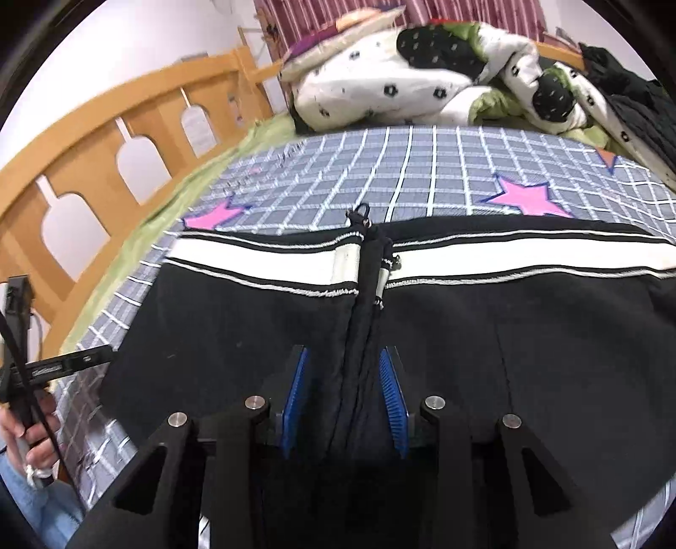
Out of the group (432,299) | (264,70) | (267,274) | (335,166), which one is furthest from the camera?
(264,70)

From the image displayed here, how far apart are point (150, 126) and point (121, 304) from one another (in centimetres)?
49.1

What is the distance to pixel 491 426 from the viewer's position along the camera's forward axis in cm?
6.5

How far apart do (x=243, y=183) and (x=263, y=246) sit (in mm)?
300

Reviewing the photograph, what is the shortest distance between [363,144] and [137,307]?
0.447 meters

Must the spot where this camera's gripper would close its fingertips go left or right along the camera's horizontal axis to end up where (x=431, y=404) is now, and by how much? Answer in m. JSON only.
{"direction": "right", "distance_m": 0.028}

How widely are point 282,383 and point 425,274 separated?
0.142 meters

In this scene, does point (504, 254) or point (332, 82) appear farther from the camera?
point (332, 82)

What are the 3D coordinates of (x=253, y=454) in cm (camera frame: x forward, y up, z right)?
(5.7, -4.5, -2.4)

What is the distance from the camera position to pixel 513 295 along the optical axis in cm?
15.9

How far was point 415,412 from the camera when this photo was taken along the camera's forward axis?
75 mm

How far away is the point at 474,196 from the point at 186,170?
72.0cm

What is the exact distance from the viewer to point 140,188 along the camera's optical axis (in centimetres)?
46.9

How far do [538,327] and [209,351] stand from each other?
23.1 centimetres

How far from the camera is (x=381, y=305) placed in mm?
176

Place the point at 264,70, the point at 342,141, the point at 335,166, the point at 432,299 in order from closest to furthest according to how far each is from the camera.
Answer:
the point at 432,299, the point at 335,166, the point at 342,141, the point at 264,70

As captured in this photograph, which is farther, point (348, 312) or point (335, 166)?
point (335, 166)

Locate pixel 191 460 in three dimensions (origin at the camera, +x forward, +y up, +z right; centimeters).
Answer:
(5.4, -5.0, -4.4)

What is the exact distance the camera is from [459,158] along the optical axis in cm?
31.8

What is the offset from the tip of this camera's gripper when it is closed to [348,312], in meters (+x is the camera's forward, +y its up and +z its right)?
(0.031, 0.021, 0.002)

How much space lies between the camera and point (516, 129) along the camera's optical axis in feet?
1.202

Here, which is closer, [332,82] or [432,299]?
[432,299]

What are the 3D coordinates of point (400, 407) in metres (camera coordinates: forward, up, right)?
(0.079, -0.040, 0.019)

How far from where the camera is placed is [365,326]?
0.515 ft

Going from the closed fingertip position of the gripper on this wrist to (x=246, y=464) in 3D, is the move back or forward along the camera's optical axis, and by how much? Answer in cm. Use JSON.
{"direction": "back", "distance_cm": 7.8}

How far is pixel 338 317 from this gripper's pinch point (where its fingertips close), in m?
0.036

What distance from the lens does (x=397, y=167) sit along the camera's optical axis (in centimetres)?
33.4
